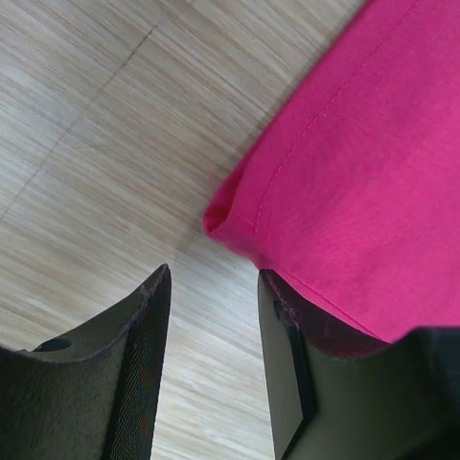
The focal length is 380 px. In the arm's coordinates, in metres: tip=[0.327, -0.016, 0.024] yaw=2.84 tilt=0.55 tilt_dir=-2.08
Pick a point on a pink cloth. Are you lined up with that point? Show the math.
Pink cloth: at (380, 194)
Where the gripper would land: (213, 265)
Offset right in the image ≈ 0.070 m
Offset up in the image ≈ 0.031 m
Image right, in the arm's axes = (cos(yaw), sin(yaw)) = (cos(2.84), sin(2.84)) = (-0.955, 0.297)
Image up, in the arm's axes = (-sin(yaw), cos(yaw)) = (-0.297, -0.955)
Move = offset right × image right + offset up × image up = 0.070 × (-0.955, 0.297) + 0.031 × (-0.297, -0.955) = (-0.076, -0.009) m
Target = tip + move = (0.327, -0.016) + (-0.076, -0.009) = (0.251, -0.025) m
Distance to move = √((-0.076)² + (-0.009)²) = 0.077 m
Lined up (within 0.02 m)? 0.077 ≥ 0.02, so no
